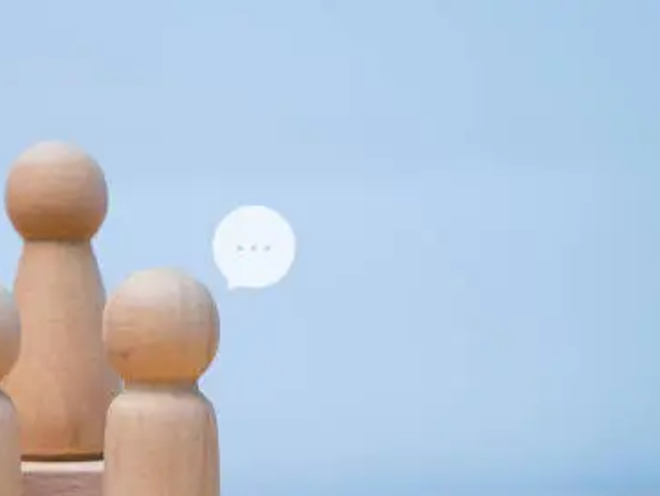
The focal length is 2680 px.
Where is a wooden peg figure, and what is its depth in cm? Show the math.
Position in the image: (60, 302)
Endpoints: (53, 143), (64, 457)
Apparent size = sqrt((64 - 53)^2 + (457 - 143)^2) = 314 px
Physical size ≈ 5.5 cm
Depth = focal length * physical size / apparent size = 2680 * 5.5 / 314 = 46.9 cm
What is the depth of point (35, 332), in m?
0.469
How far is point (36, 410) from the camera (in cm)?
46.4
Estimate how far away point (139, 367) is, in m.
0.410
